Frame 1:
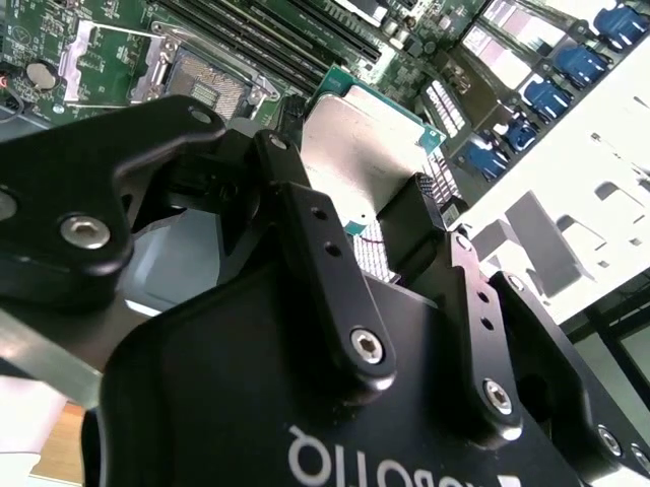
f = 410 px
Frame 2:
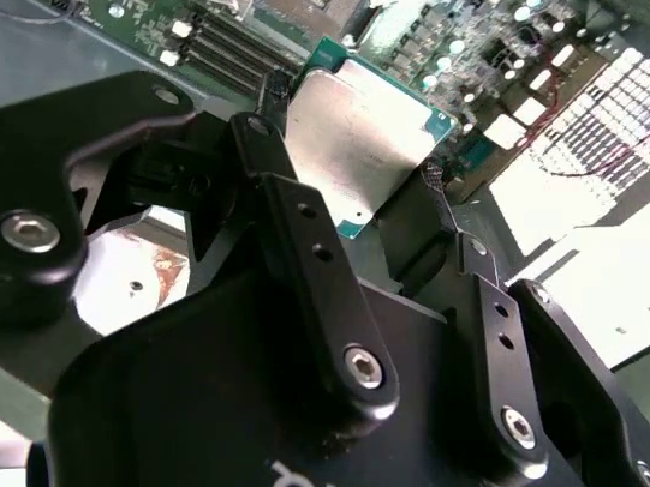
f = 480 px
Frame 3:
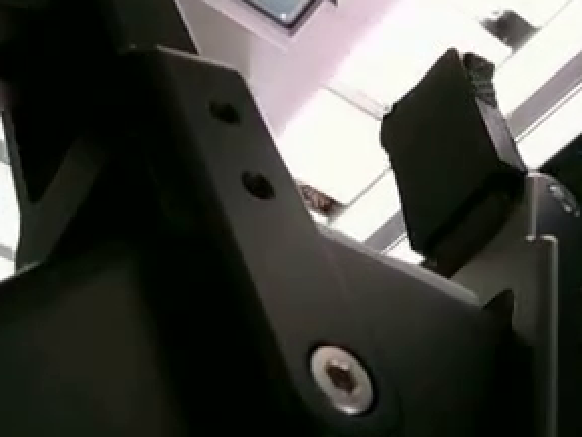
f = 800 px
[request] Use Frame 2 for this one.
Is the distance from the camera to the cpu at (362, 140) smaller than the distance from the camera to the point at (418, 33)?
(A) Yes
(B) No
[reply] (A) Yes
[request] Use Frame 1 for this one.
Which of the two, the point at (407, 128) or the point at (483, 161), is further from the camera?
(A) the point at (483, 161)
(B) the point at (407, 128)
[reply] (A) the point at (483, 161)
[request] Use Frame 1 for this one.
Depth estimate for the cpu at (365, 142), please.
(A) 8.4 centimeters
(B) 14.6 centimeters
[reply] (B) 14.6 centimeters
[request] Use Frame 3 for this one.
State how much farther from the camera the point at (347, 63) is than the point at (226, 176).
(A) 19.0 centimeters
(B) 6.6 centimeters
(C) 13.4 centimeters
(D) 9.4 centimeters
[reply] (C) 13.4 centimeters
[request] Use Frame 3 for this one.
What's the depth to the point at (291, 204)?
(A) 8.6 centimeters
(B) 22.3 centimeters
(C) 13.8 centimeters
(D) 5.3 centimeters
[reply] (A) 8.6 centimeters
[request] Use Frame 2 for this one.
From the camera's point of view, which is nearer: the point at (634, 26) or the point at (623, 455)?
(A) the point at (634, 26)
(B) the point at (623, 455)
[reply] (B) the point at (623, 455)
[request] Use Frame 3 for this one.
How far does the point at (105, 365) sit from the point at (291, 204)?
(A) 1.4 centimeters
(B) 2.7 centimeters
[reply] (B) 2.7 centimeters
